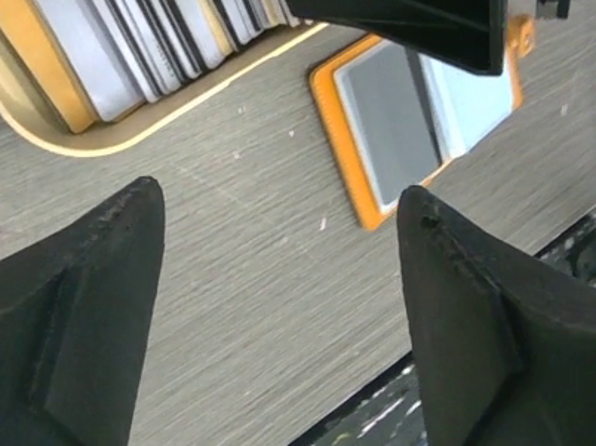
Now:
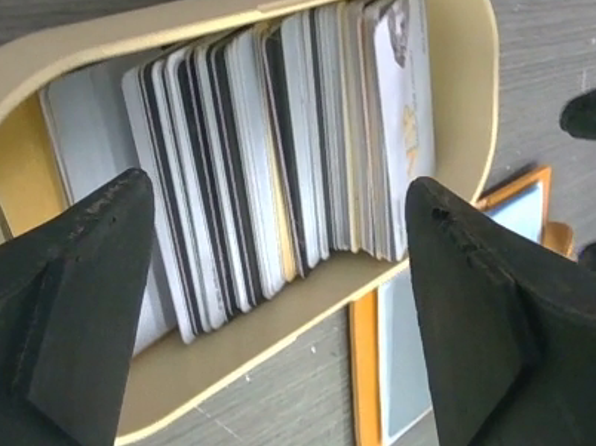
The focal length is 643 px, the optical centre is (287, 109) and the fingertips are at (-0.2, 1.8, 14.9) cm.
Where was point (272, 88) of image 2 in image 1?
out of view
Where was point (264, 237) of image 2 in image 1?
[194, 20]
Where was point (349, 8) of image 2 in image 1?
out of view
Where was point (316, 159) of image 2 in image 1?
out of view
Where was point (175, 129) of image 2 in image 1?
out of view
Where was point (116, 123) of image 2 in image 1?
out of view
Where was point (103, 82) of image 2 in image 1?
out of view
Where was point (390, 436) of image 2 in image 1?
[386, 205]
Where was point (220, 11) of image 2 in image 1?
out of view
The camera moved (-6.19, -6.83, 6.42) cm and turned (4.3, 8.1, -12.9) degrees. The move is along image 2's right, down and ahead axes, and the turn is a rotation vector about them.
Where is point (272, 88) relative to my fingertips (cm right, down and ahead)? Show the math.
In image 1: out of view, so can't triangulate
Depth by eye ~ 18.7 cm
Right of the camera = (x - centre x) * depth / focal length = (272 - 287) * 18.7 / 643 = -0.4 cm
Down from the camera = (y - centre y) * depth / focal length = (88 - 109) * 18.7 / 643 = -0.6 cm
From the fingertips = (right, down, depth) - fingertips = (-0.4, -0.6, 18.7) - (-0.2, 1.8, 14.9) = (-0.2, -2.4, 3.8) cm
Between the fingers? no
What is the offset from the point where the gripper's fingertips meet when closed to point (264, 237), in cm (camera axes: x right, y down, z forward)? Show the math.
In image 1: (194, 20)
Lens distortion: small
Without the rotation = (194, 20) rotated by (-4.3, -8.1, 12.9) degrees = (118, 37)
Shift in y = 37 - 237 = -200 px
Pixels from centre = 37 - 109 = -72 px
Depth = (focal length * move down - pixels from centre * move ahead) / shift = (643 * (-6.83) - (-72) * 6.42) / (-200) = (-4391.69 - (-462.24)) / (-200) = -3929.45 / (-200) = 19.6 cm
Right of the camera = (x - centre x) * depth / focal length = (264 - 287) * 19.6 / 643 = -0.7 cm
Down from the camera = (y - centre y) * depth / focal length = (237 - 109) * 19.6 / 643 = 3.9 cm
From the fingertips = (right, down, depth) - fingertips = (-0.7, 3.9, 19.6) - (-0.2, 1.8, 14.9) = (-0.5, 2.1, 4.7) cm
Between the fingers? no
